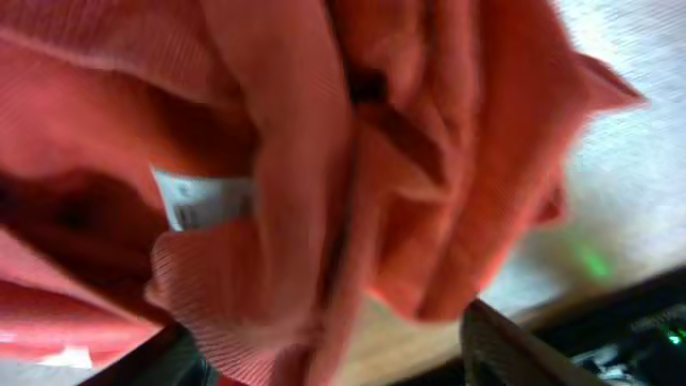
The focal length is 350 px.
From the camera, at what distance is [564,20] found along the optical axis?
13.9 cm

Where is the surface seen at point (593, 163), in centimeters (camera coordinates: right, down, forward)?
(13.6, -1.7, 18.9)

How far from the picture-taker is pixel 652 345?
26.8 cm

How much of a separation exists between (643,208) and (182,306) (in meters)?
0.270

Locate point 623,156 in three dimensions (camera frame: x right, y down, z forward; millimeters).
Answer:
(154, -21, 191)

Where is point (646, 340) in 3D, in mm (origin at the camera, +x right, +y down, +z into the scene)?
(235, 114, 268)

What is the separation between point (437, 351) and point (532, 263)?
10.4 cm

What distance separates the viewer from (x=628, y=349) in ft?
0.886

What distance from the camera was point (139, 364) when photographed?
62 millimetres

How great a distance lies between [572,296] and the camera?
26.8cm

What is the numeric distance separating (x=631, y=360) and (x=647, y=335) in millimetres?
25

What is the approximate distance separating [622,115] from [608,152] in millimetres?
22

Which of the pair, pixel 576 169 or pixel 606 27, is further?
pixel 576 169

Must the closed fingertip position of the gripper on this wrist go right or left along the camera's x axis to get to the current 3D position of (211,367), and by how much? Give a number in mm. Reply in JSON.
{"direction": "left", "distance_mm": 33}

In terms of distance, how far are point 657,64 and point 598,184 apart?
6.8 centimetres

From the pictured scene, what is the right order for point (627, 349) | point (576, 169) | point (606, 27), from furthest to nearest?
point (627, 349) > point (576, 169) > point (606, 27)

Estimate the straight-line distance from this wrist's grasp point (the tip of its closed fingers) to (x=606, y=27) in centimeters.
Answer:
16.0

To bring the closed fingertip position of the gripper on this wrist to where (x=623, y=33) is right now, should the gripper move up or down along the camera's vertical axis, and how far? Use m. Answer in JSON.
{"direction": "up", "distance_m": 0.102}

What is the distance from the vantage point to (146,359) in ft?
0.209

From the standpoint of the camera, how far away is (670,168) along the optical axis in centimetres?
20.4

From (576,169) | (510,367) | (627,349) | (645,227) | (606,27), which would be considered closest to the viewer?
(510,367)

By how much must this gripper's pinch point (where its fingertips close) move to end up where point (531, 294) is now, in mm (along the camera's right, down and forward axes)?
(138, 40, 159)

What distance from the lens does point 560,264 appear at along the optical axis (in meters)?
0.239

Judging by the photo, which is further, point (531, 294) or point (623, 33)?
point (531, 294)

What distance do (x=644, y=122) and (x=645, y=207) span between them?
72 mm

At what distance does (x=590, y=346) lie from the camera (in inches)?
10.72

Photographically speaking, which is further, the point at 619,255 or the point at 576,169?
the point at 619,255
